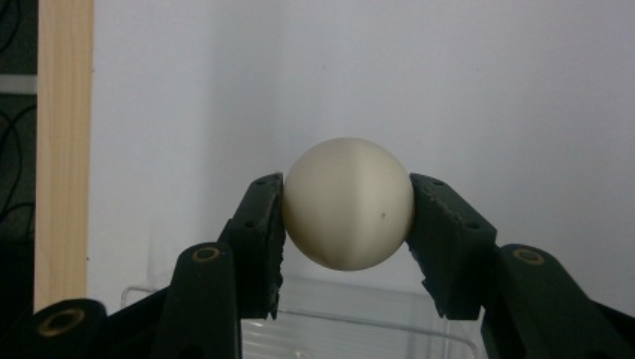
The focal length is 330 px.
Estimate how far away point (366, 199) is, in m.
0.08
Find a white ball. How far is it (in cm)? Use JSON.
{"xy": [346, 192], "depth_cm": 7.7}
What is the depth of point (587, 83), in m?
0.25
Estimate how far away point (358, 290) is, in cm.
29.2
